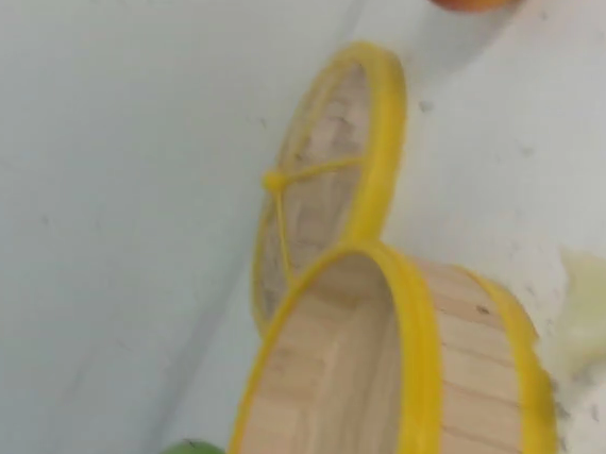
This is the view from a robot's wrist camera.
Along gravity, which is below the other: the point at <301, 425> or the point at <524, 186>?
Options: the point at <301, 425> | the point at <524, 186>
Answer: the point at <524, 186>
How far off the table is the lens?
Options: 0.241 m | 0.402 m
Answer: 0.241 m
